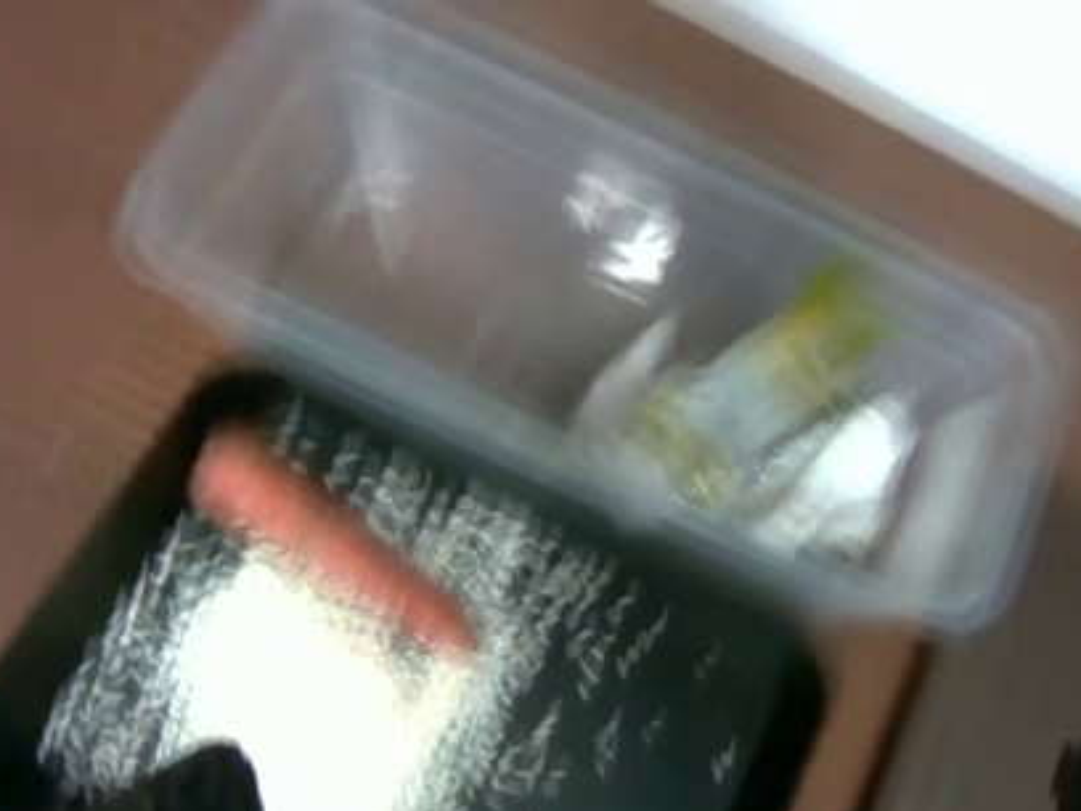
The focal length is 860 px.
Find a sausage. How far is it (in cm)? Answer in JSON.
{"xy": [255, 494], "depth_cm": 32.4}
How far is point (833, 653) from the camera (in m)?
0.38
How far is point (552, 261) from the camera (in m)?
0.40
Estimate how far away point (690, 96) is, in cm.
44.0
